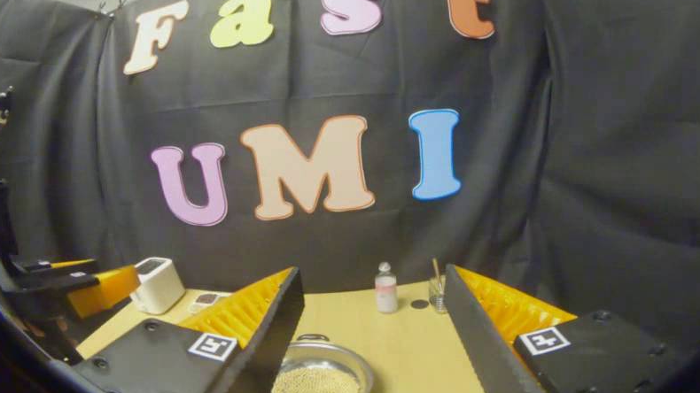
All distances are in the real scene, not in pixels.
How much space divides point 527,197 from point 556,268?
317 millimetres

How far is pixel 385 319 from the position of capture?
2.514 feet

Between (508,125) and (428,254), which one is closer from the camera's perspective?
(508,125)

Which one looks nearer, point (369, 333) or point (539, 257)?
point (369, 333)

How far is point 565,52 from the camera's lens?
2.051 ft

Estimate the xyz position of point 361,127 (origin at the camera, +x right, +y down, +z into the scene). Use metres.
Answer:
(0.032, -0.231, 0.813)

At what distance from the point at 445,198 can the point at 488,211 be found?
172 mm

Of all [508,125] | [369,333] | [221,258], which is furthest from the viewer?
[221,258]

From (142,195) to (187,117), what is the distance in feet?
1.23

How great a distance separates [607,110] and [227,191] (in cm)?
117.4

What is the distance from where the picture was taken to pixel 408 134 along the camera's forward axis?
2.707 ft

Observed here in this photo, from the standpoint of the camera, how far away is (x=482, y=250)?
940 mm

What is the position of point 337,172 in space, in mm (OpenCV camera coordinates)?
(-38, -81, 842)

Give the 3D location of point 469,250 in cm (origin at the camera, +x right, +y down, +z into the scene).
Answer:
(41.4, 23.1, 93.5)

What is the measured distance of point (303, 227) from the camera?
2.899 ft

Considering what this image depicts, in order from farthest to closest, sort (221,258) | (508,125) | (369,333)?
(221,258) → (508,125) → (369,333)

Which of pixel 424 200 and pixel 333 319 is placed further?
pixel 424 200

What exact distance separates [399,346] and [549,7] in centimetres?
136.4

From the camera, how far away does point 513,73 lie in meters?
0.75

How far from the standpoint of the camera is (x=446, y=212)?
903 millimetres

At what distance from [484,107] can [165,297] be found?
1.30 m

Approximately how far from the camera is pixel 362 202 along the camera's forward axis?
2.856ft

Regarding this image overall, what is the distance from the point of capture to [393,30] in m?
0.74
